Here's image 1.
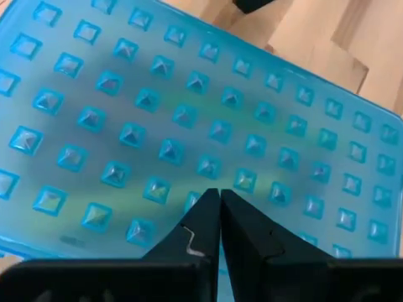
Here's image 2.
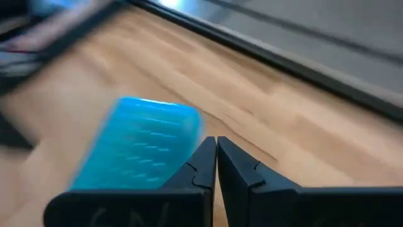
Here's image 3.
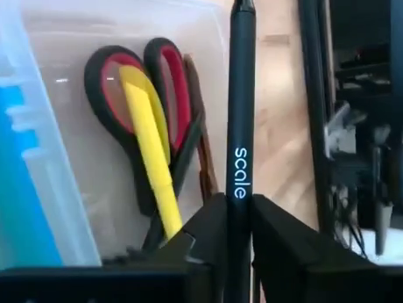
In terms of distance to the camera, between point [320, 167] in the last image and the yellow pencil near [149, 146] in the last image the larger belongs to point [320, 167] in the last image.
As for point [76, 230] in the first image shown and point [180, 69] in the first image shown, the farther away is point [180, 69] in the first image shown.
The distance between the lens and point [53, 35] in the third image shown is 13.6 centimetres.
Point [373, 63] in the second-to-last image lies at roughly 31.5 centimetres from the camera.
